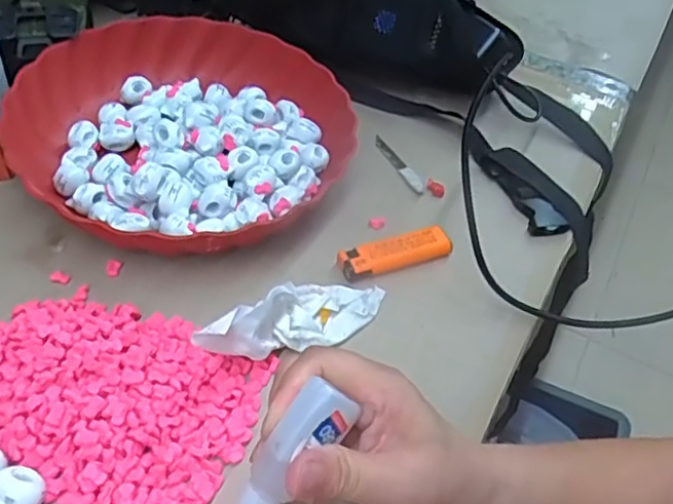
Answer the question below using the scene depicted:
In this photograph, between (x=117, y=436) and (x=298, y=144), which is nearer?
(x=117, y=436)

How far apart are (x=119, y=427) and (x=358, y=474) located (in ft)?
0.47

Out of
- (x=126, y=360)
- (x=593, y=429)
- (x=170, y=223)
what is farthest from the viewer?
(x=593, y=429)

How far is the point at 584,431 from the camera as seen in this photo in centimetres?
115.6

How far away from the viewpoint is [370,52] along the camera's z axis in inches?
22.74

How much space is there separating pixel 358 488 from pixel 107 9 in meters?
0.59

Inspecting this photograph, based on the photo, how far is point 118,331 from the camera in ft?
1.22

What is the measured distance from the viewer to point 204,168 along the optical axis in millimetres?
448

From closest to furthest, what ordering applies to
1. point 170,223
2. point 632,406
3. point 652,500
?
point 652,500
point 170,223
point 632,406

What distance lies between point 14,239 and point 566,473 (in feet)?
1.24

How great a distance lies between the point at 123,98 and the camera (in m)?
0.52

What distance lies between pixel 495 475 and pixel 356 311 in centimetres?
14.1

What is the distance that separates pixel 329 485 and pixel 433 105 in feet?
1.34

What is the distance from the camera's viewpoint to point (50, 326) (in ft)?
1.20

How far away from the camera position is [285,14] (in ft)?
1.89

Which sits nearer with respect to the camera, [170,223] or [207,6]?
[170,223]

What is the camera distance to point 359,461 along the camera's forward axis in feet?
0.88

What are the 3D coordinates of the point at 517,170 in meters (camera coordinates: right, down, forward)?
(0.149, -0.067, 0.518)

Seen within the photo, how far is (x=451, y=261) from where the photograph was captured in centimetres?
45.4

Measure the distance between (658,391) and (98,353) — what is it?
1329 mm

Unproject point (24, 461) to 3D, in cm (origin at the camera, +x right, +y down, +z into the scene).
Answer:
(-15.9, 10.7, 32.9)

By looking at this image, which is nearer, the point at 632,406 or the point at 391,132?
the point at 391,132

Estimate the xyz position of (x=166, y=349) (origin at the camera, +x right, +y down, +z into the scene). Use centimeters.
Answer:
(-10.0, 5.7, 37.8)
